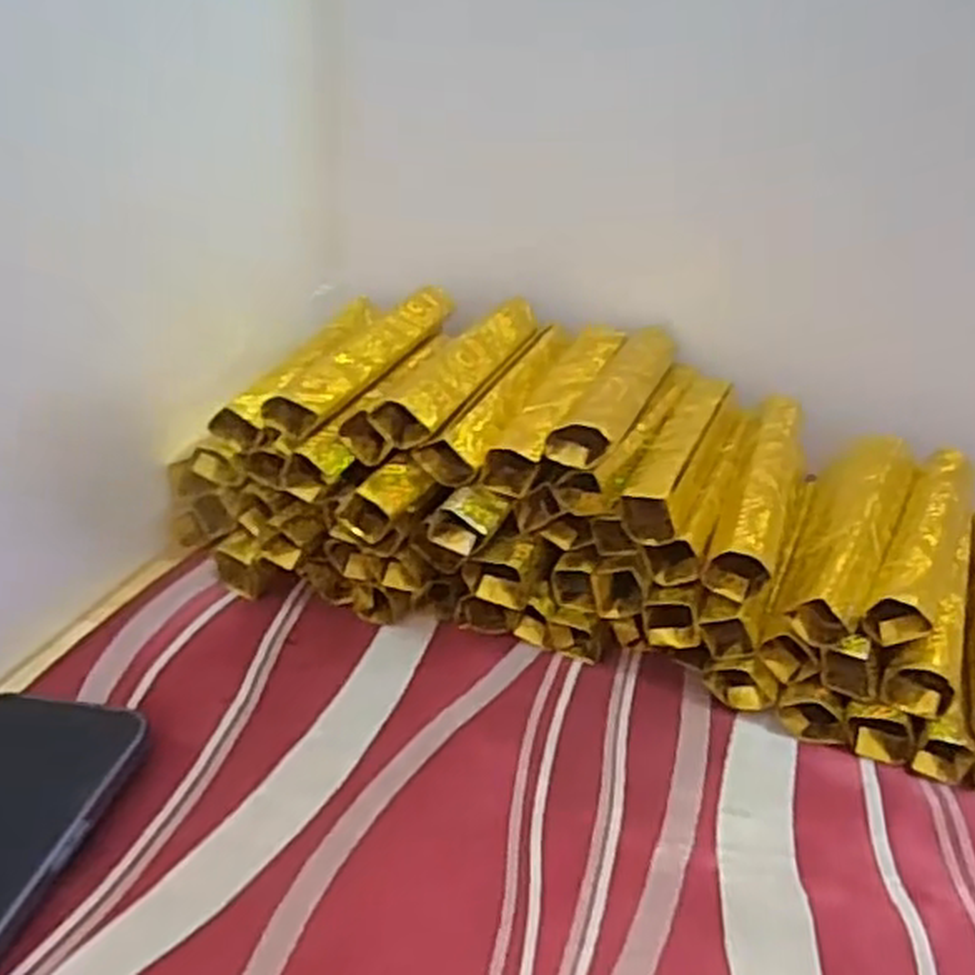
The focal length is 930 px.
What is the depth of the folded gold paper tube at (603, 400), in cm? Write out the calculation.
Opposite edges: (667, 334), (562, 466)
Real span ≈ 7.6 cm
Span in the image = sqrt((667 - 562)^2 + (466 - 334)^2) = 169 px
Distance from the camera = focal length * real span / span in the image = 930 * 7.6 / 169 = 41.8 cm
